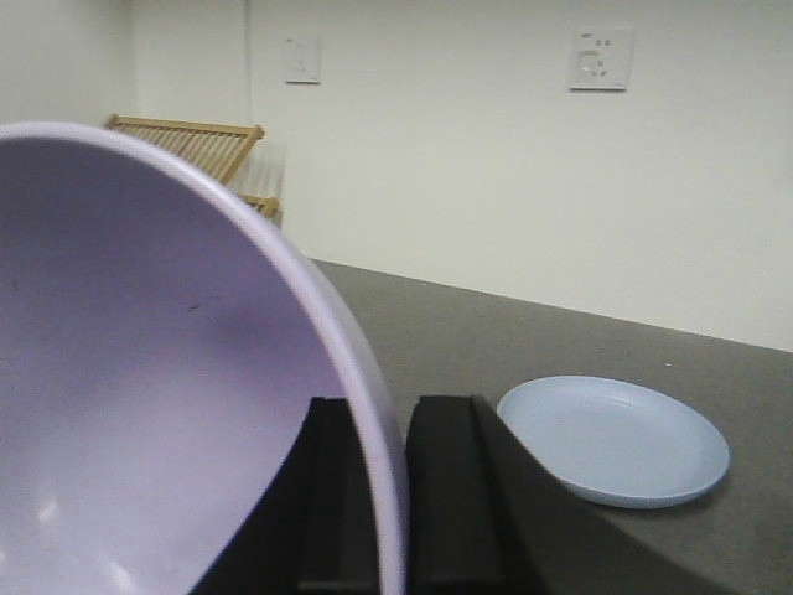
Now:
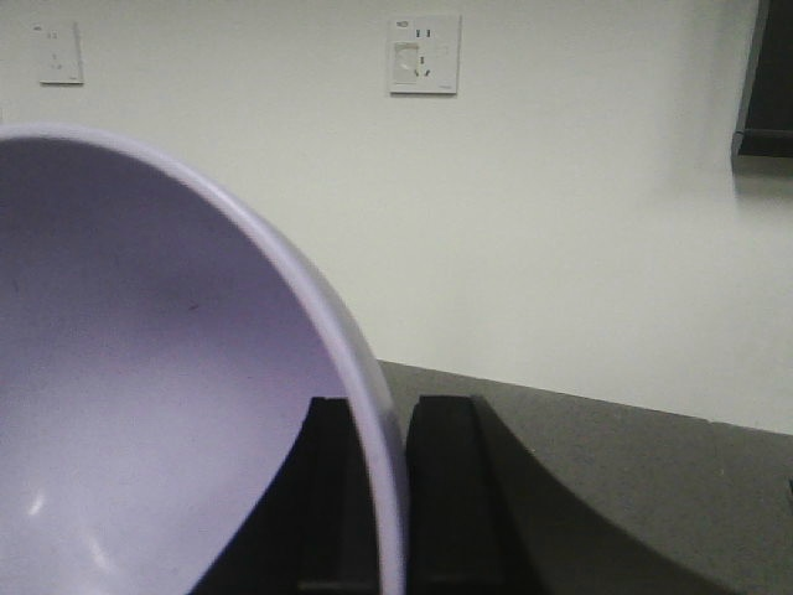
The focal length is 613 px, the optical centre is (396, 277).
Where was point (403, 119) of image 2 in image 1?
[579, 110]
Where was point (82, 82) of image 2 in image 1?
[320, 81]
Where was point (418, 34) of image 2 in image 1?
[598, 43]
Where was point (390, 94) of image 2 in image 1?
[570, 90]
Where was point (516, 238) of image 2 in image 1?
[669, 207]
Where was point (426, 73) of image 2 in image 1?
[603, 74]
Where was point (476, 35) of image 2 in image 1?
[647, 43]
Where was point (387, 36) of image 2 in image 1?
[571, 45]
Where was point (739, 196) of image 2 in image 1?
out of view
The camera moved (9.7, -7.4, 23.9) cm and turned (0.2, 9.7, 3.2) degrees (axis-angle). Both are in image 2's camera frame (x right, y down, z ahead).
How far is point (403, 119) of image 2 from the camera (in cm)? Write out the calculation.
Match in image 1: (579, 110)
Lens distortion: small
Without the rotation = (579, 110) rotated by (-0.2, -9.7, -3.2) degrees = (461, 111)
Parallax in x = 461 - 403 = 58 px
Pixels from centre = 461 - 396 = 65 px
Depth = (focal length × move right - pixels from centre × move ahead) / parallax = (613 × 9.7 - 65 × 23.9) / 58 = (5946.1 - 1553.5) / 58 = 4392.6 / 58 = 75.7 cm
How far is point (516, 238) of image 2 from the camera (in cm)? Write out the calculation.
Match in image 1: (669, 207)
Lens distortion: small
Without the rotation = (669, 207) rotated by (-0.2, -9.7, -3.2) degrees = (548, 202)
Parallax in y = 202 - 238 = -36 px
Pixels from centre = 202 - 277 = -75 px
Depth = (focal length × move down - pixels from centre × move ahead) / parallax = (613 × (-7.4) - (-75) × 23.9) / (-36) = (-4536.2 - (-1792.5)) / (-36) = -2743.7 / (-36) = 76.2 cm
